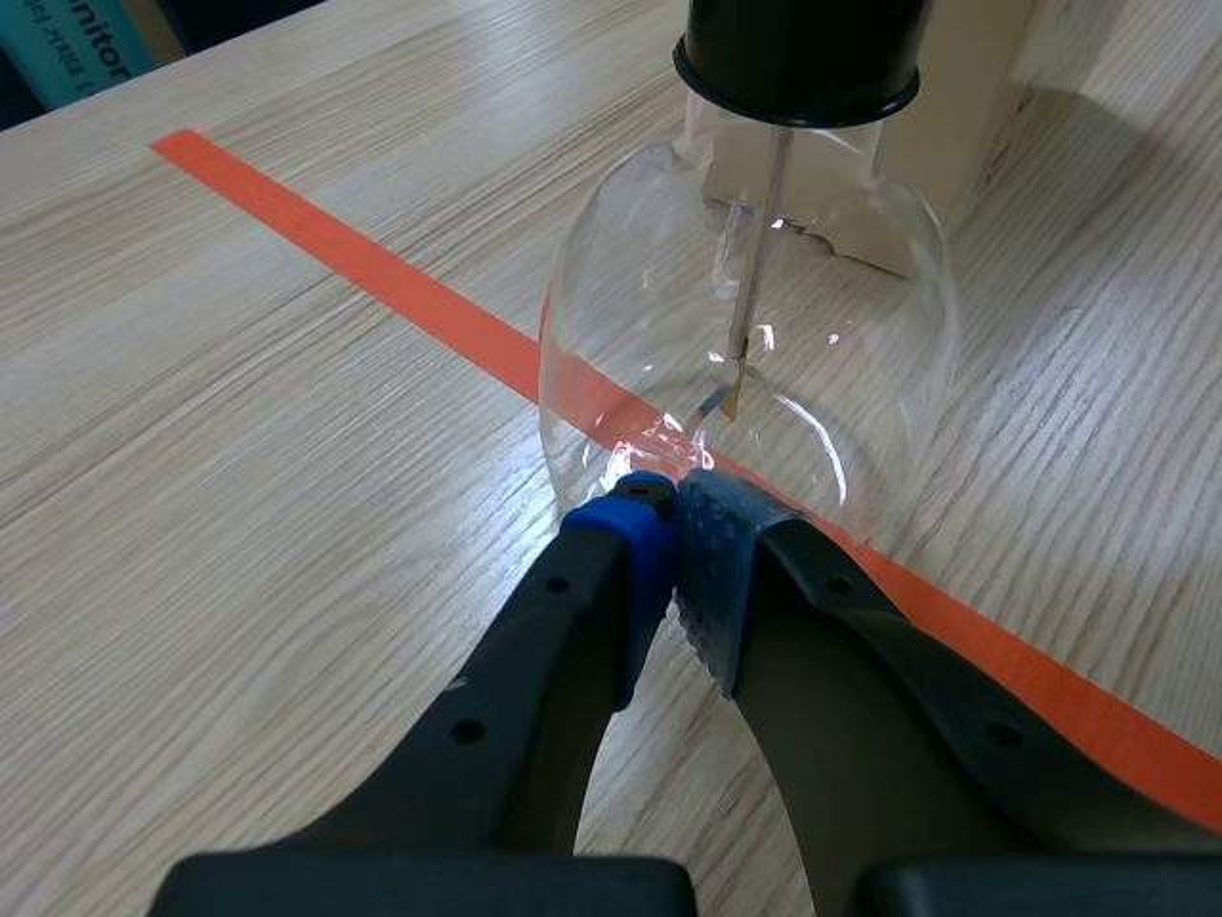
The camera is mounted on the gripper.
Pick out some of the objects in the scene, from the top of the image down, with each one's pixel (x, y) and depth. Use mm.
beige cardboard box: [991, 71], 210 mm
orange tape strip: [1129, 744], 170 mm

